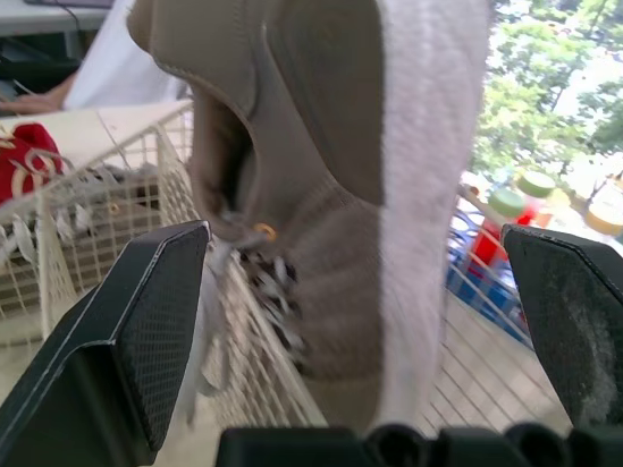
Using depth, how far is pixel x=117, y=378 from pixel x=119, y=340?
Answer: 0.6 cm
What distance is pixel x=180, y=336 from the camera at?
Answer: 8.3 cm
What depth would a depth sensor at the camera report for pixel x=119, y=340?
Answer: 6.1 cm
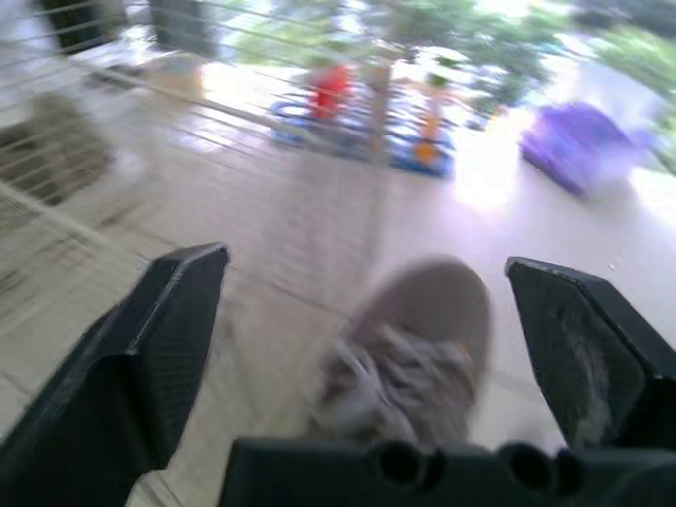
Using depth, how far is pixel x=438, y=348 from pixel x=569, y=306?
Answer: 23.0 cm
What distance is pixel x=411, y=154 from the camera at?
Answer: 50.6 cm
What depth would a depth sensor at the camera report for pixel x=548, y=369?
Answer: 8.3 cm
